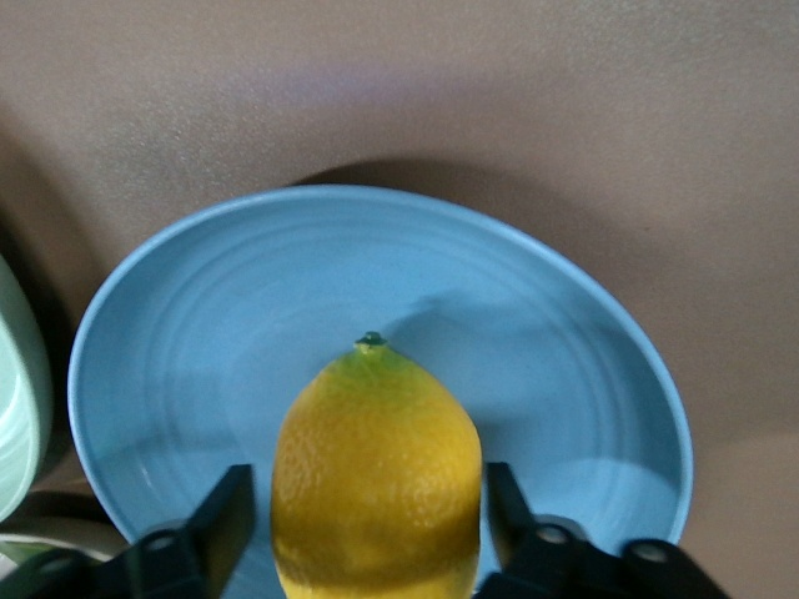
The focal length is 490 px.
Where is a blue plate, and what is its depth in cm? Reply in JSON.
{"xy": [225, 325], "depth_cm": 16.0}
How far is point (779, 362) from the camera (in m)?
0.151
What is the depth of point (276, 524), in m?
0.122
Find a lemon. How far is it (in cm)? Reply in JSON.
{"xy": [375, 461], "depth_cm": 11.4}
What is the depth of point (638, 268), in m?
0.145
